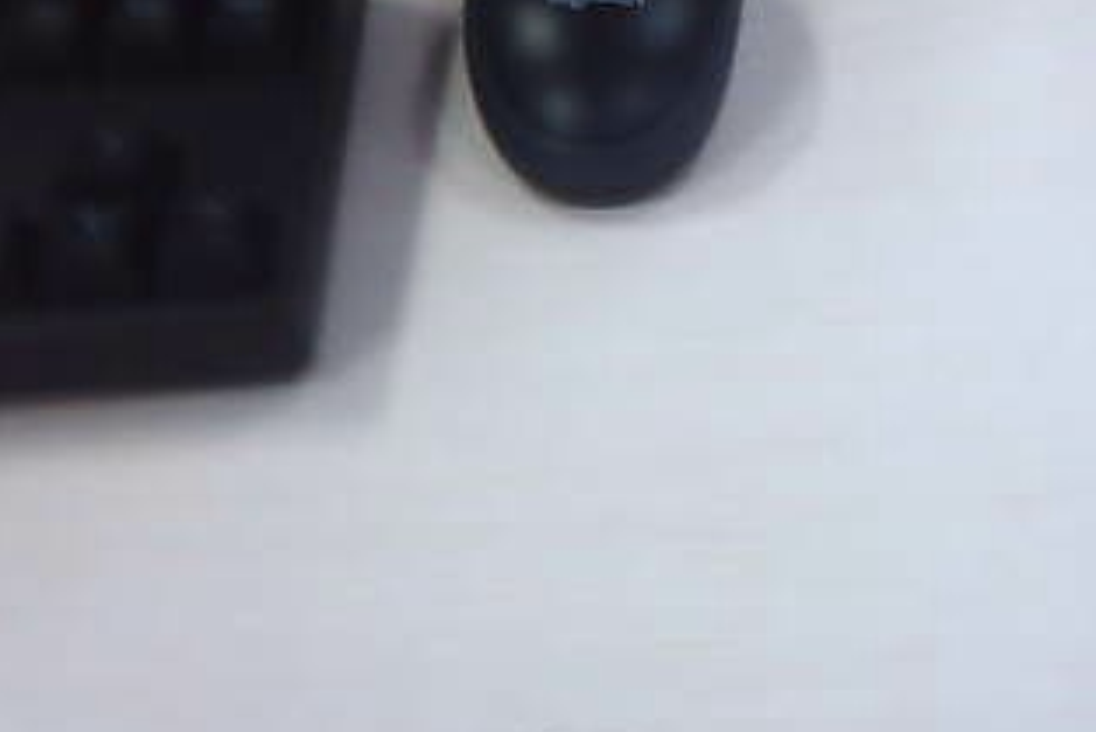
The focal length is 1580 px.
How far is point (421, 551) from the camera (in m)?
0.256
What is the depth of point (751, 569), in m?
0.254
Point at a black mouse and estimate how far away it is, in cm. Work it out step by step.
Location: (607, 5)
Endpoints: (468, 23), (729, 71)
Size in the image = √((729 − 468)² + (71 − 23)²) = 265 px
Actual size ≈ 5.5 cm
Depth = focal length × actual size / size in the image = 1580 × 5.5 / 265 = 32.8 cm
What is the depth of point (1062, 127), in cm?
35.1
